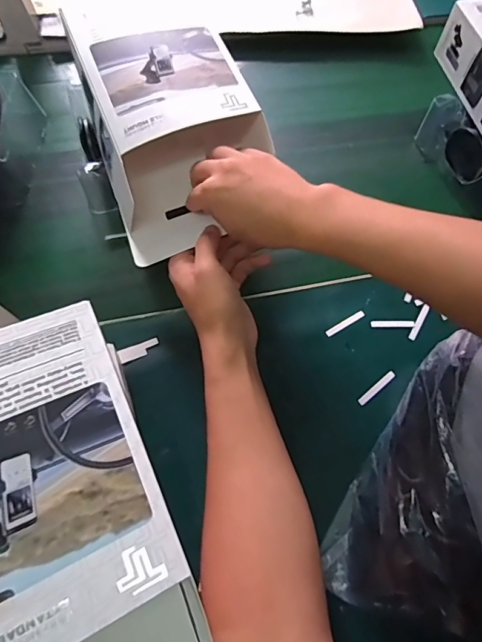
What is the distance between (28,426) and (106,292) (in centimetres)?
21.9

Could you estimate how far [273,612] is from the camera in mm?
313

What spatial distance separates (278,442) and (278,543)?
2.85 inches

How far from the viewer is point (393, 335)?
0.45 m

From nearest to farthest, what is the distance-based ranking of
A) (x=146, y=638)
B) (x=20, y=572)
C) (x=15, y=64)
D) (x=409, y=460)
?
(x=20, y=572) < (x=146, y=638) < (x=409, y=460) < (x=15, y=64)

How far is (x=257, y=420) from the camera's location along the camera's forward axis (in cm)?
37.5

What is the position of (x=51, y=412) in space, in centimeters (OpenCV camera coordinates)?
(-10.7, 5.0, 28.6)

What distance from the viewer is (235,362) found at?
1.257 ft

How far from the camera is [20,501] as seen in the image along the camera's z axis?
10.57 inches

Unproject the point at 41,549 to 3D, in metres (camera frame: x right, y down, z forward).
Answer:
(-0.099, 0.115, 0.262)

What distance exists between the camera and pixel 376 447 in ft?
1.33

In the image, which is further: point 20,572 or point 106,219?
point 106,219

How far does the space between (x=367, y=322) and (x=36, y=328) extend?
0.974 feet

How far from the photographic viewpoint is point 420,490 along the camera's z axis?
34.6cm

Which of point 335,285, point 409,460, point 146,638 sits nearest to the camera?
point 146,638

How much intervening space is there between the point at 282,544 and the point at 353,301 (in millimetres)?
238

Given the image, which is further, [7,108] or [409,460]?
[7,108]

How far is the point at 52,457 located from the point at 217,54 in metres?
0.36

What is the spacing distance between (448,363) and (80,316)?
0.27 metres

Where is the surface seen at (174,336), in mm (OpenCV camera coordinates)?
(-62, 12, 461)

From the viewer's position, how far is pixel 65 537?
10.39 inches

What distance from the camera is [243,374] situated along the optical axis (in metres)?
0.38

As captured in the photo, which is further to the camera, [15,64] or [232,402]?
[15,64]
